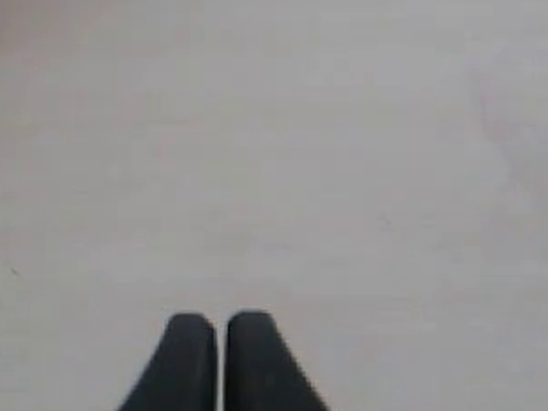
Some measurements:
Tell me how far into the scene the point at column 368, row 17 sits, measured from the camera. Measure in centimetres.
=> About 55.7 cm.
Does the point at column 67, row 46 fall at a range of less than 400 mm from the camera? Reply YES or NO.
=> NO.
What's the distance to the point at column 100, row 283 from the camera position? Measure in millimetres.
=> About 378 mm.
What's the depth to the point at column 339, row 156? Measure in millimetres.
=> About 444 mm.
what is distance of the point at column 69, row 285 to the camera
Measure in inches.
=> About 14.9 in.
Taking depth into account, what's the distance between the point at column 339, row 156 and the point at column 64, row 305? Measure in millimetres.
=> About 155 mm.
